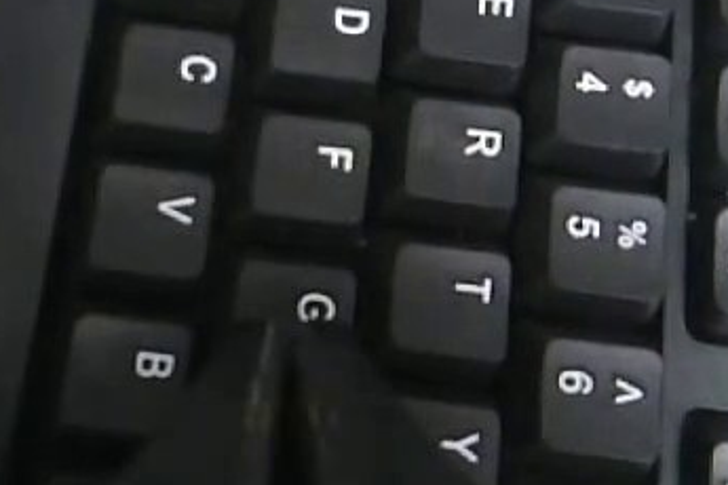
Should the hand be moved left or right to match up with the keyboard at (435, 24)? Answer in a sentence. The lateral correction needed for the keyboard at (435, 24) is to the right.
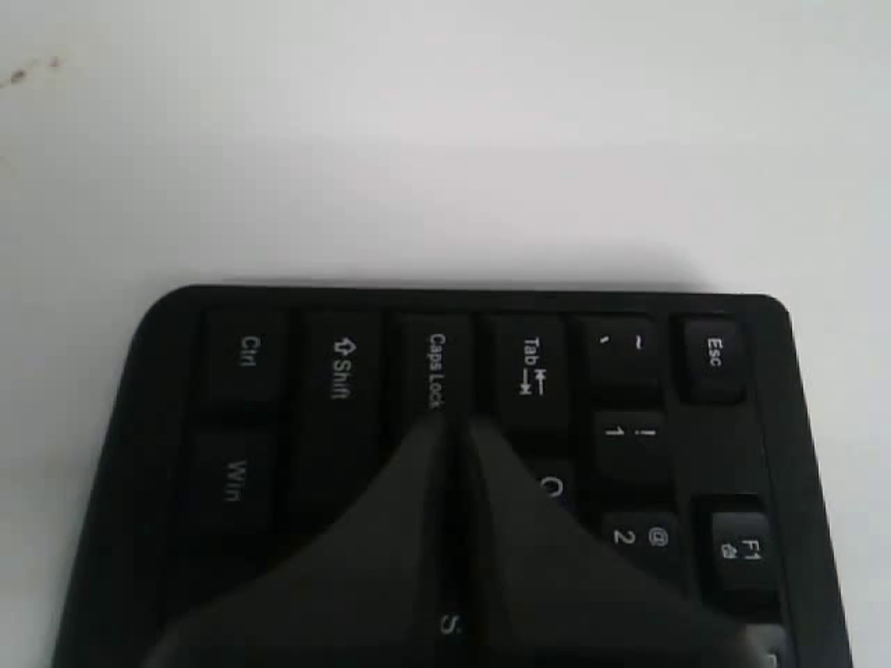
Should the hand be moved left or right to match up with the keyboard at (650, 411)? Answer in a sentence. The lateral correction needed for the keyboard at (650, 411) is to the right.
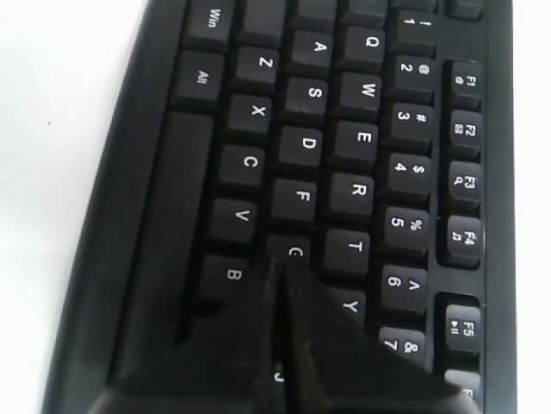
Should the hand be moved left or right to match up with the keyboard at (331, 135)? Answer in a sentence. The lateral correction needed for the keyboard at (331, 135) is to the right.
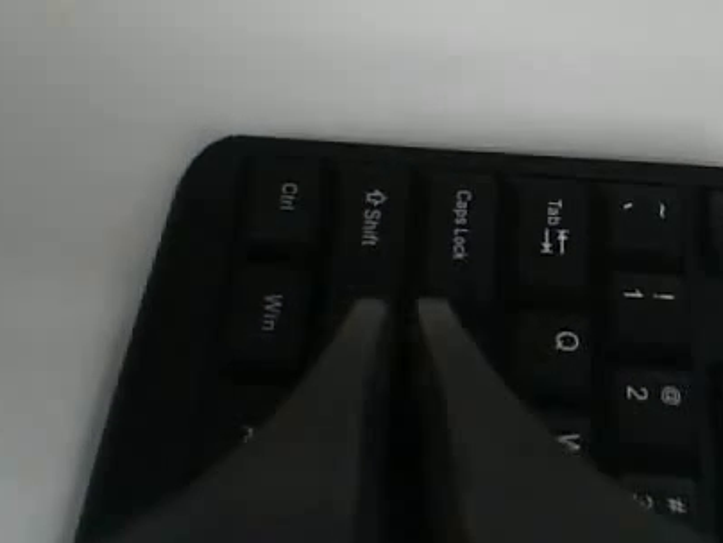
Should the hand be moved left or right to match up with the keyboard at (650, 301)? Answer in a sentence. The lateral correction needed for the keyboard at (650, 301) is to the right.
